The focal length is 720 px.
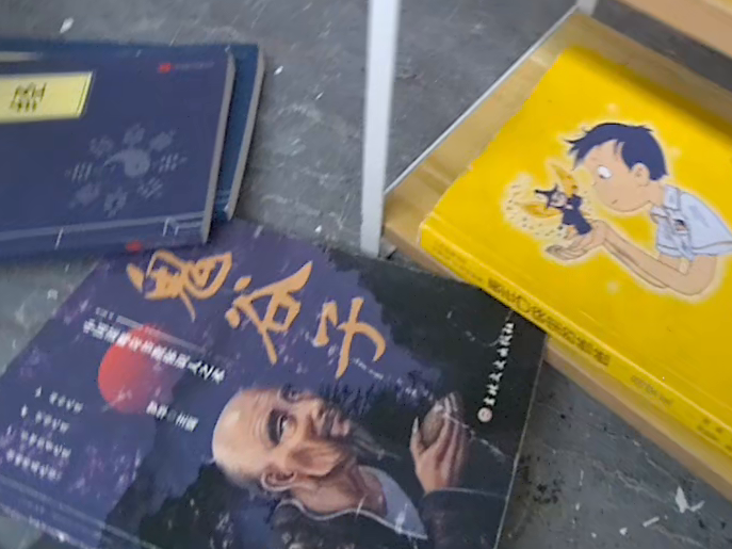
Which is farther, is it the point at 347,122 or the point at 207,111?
the point at 347,122

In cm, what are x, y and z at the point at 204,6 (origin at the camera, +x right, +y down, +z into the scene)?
(-10.8, -17.0, 47.5)

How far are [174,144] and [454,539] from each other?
0.738 ft

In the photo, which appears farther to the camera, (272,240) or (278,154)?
(278,154)

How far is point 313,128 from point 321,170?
0.030 meters

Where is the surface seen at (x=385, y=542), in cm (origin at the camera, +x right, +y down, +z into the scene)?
(0.8, 8.9, 27.6)

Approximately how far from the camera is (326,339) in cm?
32.2

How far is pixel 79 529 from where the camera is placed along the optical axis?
278mm

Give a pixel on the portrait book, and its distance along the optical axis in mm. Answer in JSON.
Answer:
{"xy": [261, 410], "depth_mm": 304}

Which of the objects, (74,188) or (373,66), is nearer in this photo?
(373,66)

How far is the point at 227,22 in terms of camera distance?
0.469 meters

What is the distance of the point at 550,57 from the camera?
399 millimetres

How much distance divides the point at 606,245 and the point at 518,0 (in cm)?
24.0

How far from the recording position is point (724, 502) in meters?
0.310

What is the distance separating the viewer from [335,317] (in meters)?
0.328

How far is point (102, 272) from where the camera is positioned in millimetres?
345

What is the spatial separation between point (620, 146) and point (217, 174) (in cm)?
20.2

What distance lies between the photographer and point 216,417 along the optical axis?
0.302m
